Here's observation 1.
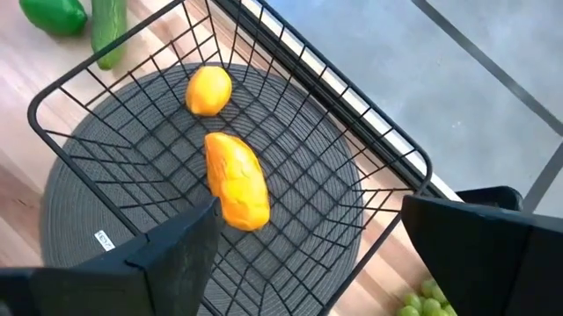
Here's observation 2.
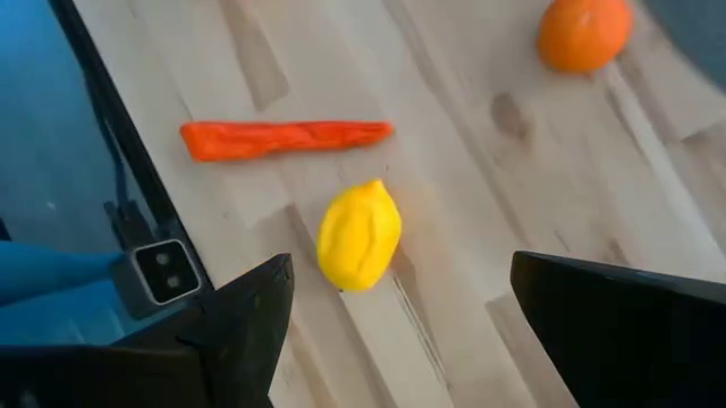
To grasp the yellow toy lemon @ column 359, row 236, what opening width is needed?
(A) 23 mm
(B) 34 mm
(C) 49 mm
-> C
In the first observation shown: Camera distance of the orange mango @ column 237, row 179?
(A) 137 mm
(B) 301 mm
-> B
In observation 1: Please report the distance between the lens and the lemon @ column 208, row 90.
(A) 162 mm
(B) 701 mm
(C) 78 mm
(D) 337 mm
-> D
